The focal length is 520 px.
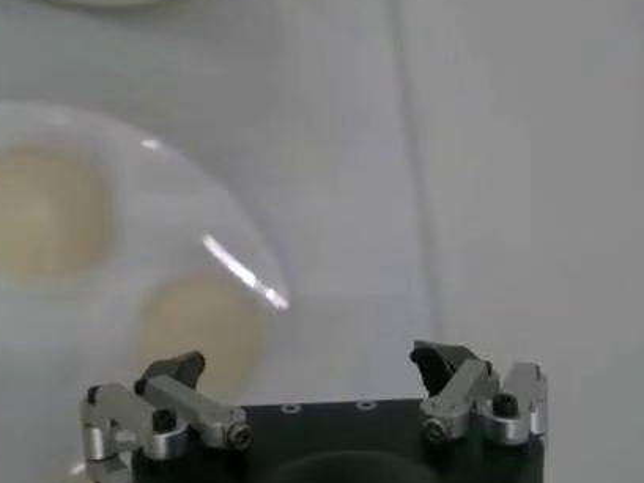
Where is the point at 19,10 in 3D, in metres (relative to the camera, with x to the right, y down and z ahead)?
(-0.204, -0.156, 0.331)

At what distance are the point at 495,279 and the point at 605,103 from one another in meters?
0.154

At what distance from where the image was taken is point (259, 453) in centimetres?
14.2

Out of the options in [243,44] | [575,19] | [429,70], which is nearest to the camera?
[575,19]

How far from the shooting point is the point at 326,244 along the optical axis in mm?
448

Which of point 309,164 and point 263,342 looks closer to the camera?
point 263,342

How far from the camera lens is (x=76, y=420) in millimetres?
295

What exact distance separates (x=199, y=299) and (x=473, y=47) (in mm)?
329

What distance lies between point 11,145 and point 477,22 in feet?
1.297

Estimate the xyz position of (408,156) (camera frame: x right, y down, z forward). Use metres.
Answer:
(0.087, -0.087, 0.536)

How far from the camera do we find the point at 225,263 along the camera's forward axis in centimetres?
37.6

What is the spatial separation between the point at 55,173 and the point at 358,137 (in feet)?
0.932

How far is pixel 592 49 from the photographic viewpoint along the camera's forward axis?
0.386 metres

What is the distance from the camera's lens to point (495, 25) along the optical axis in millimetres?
457

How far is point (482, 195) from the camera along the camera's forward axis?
456mm

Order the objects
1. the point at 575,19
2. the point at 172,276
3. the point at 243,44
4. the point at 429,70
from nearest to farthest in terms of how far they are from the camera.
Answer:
1. the point at 172,276
2. the point at 575,19
3. the point at 243,44
4. the point at 429,70

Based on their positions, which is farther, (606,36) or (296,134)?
(296,134)

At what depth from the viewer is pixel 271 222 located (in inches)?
16.47

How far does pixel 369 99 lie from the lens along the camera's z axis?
526 millimetres

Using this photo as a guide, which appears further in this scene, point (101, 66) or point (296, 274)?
point (296, 274)

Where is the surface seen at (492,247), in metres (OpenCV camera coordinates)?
(0.141, 0.005, 0.445)

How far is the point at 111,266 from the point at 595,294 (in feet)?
1.080
